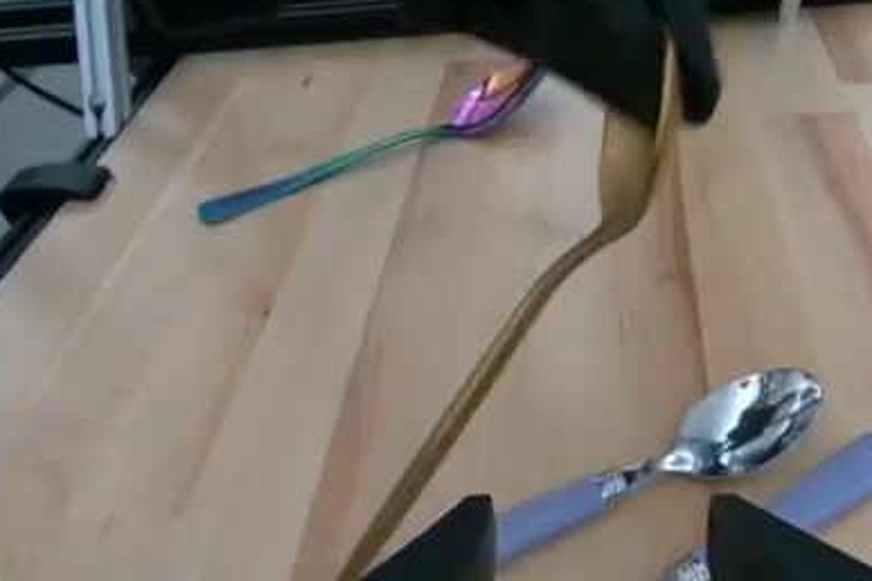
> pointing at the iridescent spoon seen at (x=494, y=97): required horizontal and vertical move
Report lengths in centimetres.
left: 3.7 cm, up: 6.8 cm
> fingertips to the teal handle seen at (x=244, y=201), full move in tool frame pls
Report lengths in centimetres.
left: 16.8 cm, up: 1.7 cm, forward: 29.9 cm
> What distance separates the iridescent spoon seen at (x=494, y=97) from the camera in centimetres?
about 39.9 cm
